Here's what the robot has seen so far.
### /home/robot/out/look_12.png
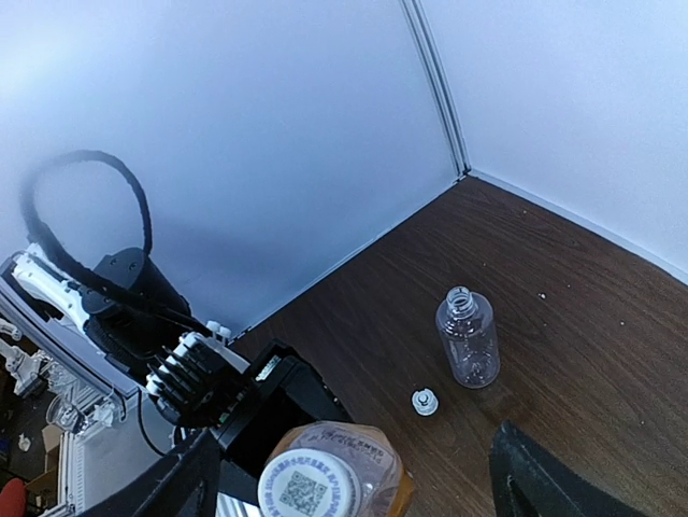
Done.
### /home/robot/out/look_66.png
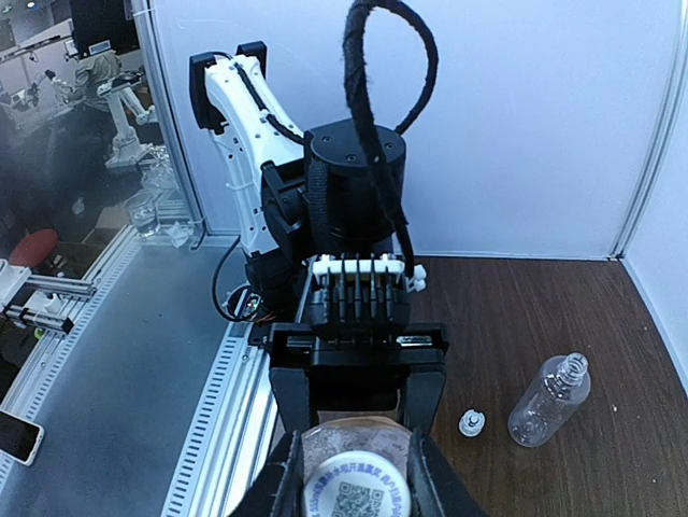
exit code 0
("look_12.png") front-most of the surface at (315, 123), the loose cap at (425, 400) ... the loose cap at (425, 400)
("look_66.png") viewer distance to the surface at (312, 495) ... 78 millimetres
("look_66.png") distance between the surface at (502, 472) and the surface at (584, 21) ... 718 millimetres
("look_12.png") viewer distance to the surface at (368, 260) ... 748 millimetres
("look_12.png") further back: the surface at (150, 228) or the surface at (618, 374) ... the surface at (150, 228)
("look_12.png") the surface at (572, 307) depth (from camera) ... 482 millimetres
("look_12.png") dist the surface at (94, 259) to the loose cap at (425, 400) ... 610 millimetres
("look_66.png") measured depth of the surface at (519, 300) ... 624 millimetres
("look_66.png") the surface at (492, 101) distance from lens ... 571 millimetres
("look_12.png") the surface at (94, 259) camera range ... 559 millimetres
